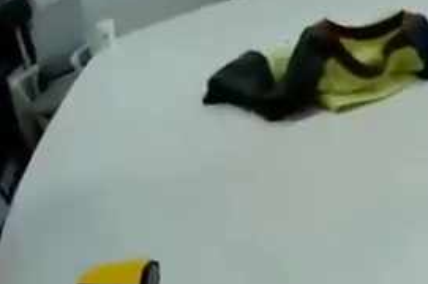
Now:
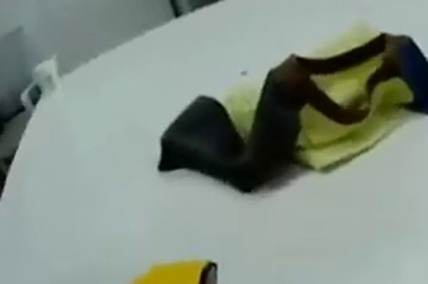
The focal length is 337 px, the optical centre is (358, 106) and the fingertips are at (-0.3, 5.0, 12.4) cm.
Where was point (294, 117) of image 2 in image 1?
[320, 66]
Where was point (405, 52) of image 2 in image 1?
[418, 27]
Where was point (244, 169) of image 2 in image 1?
[274, 100]
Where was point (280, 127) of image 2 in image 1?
[308, 71]
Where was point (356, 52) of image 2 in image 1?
[380, 25]
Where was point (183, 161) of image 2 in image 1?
[225, 97]
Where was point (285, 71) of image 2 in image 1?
[318, 30]
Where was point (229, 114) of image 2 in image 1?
[270, 63]
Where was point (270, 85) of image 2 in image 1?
[305, 39]
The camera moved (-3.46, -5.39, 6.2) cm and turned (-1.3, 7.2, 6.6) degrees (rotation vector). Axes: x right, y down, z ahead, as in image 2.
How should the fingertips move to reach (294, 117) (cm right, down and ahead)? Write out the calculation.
In image 1: (320, 66)
Lens distortion: small
Corrected for the turn = (320, 66) rotated by (1.3, -7.2, -6.6) degrees = (271, 64)
Parallax in y = 64 − 117 = -53 px
Pixels from centre = 64 − 106 = -42 px
Depth = (focal length × move down − pixels from centre × move ahead) / parallax = (337 × (-5.39) − (-42) × 6.2) / (-53) = (-1816.43 − (-260.4)) / (-53) = -1556.03 / (-53) = 29.4 cm
Right of the camera = (x − centre x) × depth / focal length = (294 − 358) × 29.4 / 337 = -5.6 cm
Down from the camera = (y − centre y) × depth / focal length = (117 − 106) × 29.4 / 337 = 1.0 cm
From the fingertips = (right, down, depth) − fingertips = (-5.6, 1.0, 29.4) − (-0.3, 5.0, 12.4) = (-5.3, -4.0, 17.0) cm
Is that point where the fingertips would close? no
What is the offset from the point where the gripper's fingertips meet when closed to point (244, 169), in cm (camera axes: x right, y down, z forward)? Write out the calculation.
In image 1: (274, 100)
Lens distortion: small
Corrected for the turn = (274, 100) rotated by (1.3, -7.2, -6.6) degrees = (227, 105)
Parallax in y = 105 − 169 = -64 px
Pixels from centre = 105 − 106 = -1 px
Depth = (focal length × move down − pixels from centre × move ahead) / parallax = (337 × (-5.39) − (-1) × 6.2) / (-64) = (-1816.43 − (-6.2)) / (-64) = -1810.23 / (-64) = 28.3 cm
Right of the camera ≈ -10.2 cm
Down from the camera ≈ 5.6 cm
From the fingertips = (right, down, depth) − fingertips = (-10.2, 5.6, 28.3) − (-0.3, 5.0, 12.4) = (-9.9, 0.6, 15.9) cm
Is that point where the fingertips would close? no
